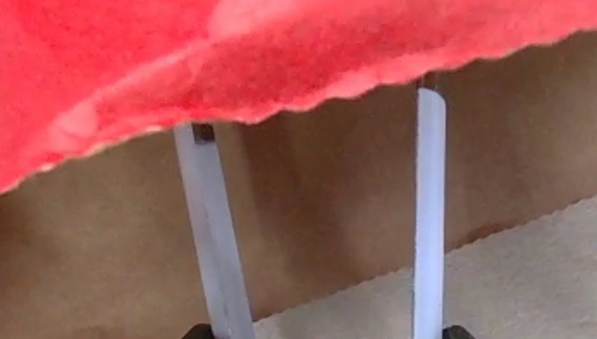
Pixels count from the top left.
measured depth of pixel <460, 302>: 16.4 centimetres
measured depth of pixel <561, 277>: 16.2 centimetres
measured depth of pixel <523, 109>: 15.2 centimetres
